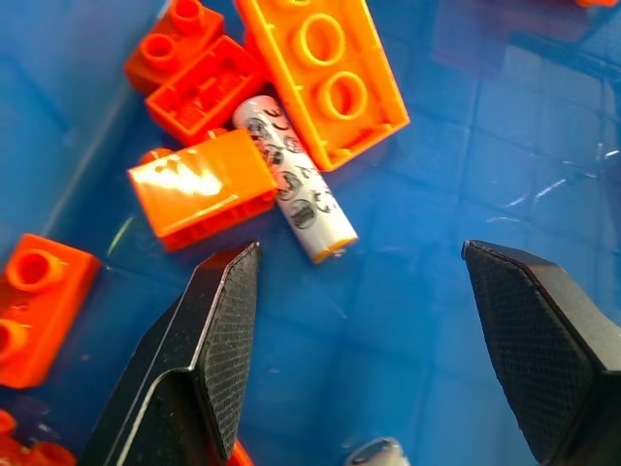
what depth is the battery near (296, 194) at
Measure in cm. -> About 10.6 cm.
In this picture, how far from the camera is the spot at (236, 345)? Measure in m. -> The spot at (236, 345) sits about 0.074 m away.
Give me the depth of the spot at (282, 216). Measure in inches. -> Close to 4.6 in.
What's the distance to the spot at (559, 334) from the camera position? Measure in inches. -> Roughly 2.5 in from the viewpoint.
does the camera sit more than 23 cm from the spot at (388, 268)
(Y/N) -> N.
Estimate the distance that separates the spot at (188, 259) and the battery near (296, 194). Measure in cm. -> Looks like 3.5 cm.
